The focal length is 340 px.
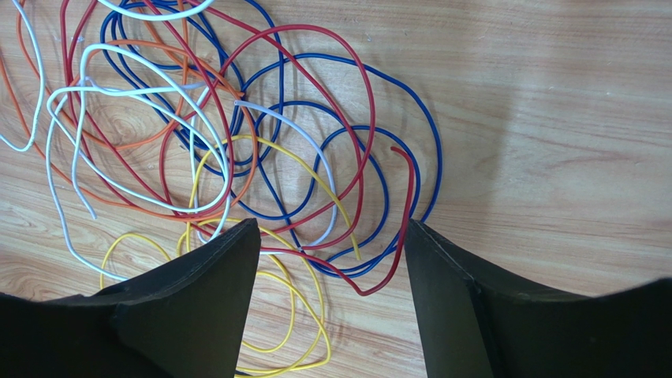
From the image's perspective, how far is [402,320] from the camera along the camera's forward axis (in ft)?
0.606

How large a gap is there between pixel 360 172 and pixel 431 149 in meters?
0.033

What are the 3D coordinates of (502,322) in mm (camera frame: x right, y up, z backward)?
(31, -25, -62)

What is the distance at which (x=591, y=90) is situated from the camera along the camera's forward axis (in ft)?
0.410

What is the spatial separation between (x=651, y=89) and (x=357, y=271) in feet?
0.467

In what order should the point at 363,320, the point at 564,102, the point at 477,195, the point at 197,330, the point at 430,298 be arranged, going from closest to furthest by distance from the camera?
the point at 197,330 < the point at 430,298 < the point at 564,102 < the point at 477,195 < the point at 363,320

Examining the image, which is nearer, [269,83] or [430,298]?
[430,298]

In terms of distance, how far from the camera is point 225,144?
6.78 inches

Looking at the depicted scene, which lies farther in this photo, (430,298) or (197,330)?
(430,298)

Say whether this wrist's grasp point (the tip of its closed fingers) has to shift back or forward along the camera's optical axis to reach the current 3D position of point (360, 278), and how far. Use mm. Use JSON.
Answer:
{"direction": "forward", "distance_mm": 33}

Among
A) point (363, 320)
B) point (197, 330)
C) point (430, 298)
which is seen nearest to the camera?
point (197, 330)

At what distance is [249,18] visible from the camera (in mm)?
151

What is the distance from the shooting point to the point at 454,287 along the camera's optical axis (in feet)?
0.281

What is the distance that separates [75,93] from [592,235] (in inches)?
10.40

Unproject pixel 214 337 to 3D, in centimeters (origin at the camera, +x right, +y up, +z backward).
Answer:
(-3.3, -4.2, -9.4)

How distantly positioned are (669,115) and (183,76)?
19.9cm

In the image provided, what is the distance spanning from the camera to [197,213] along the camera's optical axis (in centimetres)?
18.4

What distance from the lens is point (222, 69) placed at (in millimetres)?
158

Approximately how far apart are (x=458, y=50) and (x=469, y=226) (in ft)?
0.252

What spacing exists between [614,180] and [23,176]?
0.340 meters

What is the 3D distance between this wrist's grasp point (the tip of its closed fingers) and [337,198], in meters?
0.018

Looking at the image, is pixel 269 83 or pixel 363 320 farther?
pixel 363 320

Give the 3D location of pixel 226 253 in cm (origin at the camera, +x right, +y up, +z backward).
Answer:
(-3.2, -2.1, -10.4)

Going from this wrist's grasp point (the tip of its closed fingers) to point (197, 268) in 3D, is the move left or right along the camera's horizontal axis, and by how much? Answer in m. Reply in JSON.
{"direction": "left", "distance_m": 0.035}

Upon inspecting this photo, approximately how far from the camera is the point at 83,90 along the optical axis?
15.5 cm

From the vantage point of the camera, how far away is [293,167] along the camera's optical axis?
0.560 ft

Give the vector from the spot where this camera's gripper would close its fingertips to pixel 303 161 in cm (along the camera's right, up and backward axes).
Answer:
(-1.2, 2.9, -0.7)
